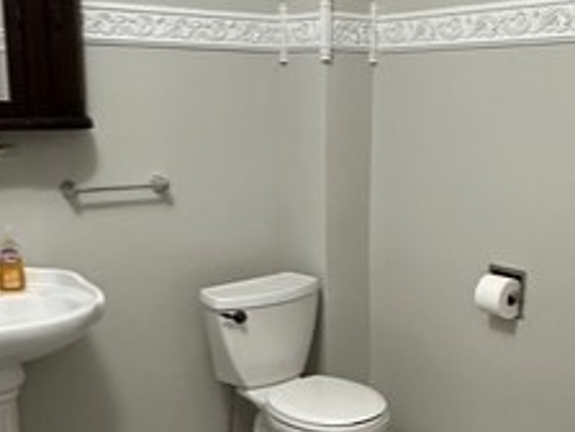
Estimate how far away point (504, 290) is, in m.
2.53
